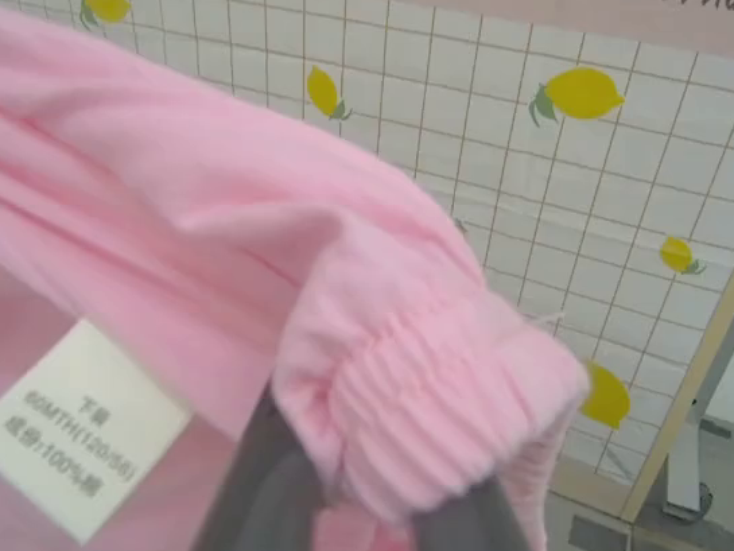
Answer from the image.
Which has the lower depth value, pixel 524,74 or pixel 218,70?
Pixel 524,74 sits closer.
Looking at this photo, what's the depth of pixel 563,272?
The depth is 70 cm.
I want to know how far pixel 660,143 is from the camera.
Around 59 cm.
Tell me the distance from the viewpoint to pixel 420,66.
The depth is 65 cm.
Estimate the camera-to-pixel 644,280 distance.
Somewhere near 66 cm.
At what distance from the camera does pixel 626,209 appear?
Close to 64 cm.
